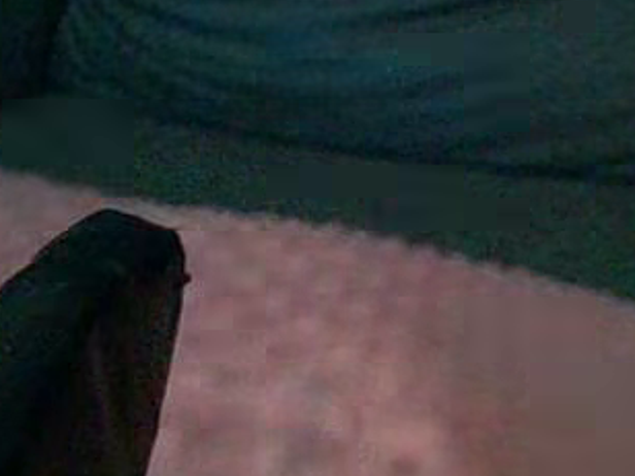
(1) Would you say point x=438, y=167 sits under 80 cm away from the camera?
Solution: yes
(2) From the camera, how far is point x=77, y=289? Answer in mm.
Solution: Looking through the camera, point x=77, y=289 is about 79 mm away.
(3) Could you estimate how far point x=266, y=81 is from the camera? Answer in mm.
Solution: The range from the camera to point x=266, y=81 is 590 mm.
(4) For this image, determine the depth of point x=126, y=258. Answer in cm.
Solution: From where the picture was taken, point x=126, y=258 is about 8.5 cm away.
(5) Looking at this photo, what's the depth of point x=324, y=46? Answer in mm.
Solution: The camera is separated from point x=324, y=46 by 572 mm.
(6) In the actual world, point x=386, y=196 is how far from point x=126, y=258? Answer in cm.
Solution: The distance from point x=386, y=196 to point x=126, y=258 is 45.6 cm.
